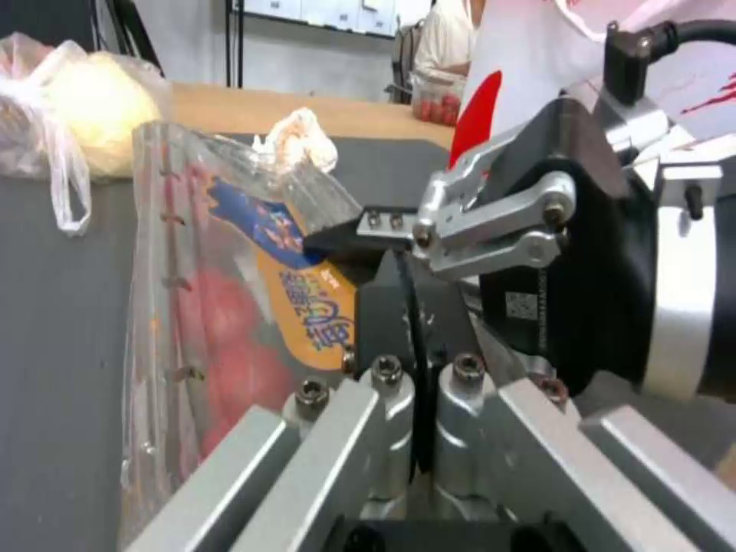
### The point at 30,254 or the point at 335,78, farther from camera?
The point at 335,78.

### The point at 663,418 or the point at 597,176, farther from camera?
The point at 663,418.

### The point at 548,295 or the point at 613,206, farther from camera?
The point at 548,295.

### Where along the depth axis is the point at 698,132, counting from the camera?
Approximately 22.0 cm.

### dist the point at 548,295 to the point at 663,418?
Approximately 10.6 cm.

